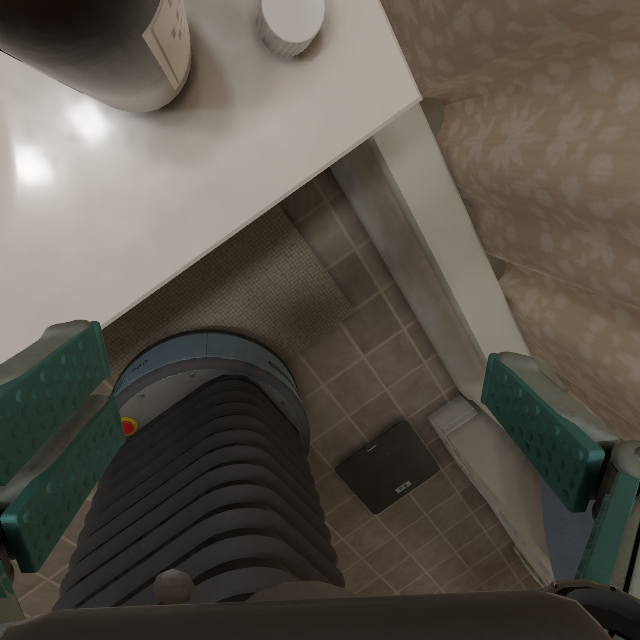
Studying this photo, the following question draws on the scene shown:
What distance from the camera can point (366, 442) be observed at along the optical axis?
4.498 ft

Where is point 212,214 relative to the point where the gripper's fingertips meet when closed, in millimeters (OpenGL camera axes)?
(-63, 87, -124)

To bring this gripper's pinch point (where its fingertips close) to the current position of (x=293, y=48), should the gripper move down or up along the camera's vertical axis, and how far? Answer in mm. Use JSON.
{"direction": "up", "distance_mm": 167}

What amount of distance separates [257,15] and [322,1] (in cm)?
3.8

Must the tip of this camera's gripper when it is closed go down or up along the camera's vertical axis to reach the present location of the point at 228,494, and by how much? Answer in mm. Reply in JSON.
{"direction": "down", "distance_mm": 232}

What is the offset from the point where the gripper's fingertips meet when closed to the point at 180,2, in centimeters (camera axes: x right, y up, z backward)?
(-4.6, 13.8, -1.8)

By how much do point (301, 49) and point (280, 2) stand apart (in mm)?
27

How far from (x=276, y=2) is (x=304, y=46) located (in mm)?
28

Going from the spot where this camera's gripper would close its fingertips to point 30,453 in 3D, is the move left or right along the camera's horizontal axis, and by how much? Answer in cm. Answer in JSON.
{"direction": "left", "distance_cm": 6.0}

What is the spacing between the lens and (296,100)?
9.58 inches

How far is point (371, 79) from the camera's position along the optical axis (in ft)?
0.82

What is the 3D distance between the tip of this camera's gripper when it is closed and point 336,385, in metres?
1.14

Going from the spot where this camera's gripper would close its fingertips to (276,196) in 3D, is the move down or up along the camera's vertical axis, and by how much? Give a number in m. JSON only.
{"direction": "up", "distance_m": 0.100}

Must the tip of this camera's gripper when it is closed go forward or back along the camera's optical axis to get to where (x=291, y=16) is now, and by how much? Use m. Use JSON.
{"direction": "forward", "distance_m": 0.071}

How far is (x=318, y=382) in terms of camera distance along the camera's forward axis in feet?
4.07

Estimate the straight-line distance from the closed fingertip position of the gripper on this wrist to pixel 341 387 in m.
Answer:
1.15

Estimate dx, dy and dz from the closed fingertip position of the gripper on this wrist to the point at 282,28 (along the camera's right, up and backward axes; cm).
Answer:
(-1.3, 16.8, -7.2)

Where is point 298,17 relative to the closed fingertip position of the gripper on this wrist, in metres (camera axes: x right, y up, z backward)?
(-0.005, 0.173, -0.072)

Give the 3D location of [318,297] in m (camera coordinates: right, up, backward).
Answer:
(-0.004, 0.064, -1.131)

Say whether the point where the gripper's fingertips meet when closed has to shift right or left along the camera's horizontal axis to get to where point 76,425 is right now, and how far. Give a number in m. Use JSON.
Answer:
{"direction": "left", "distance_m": 0.063}
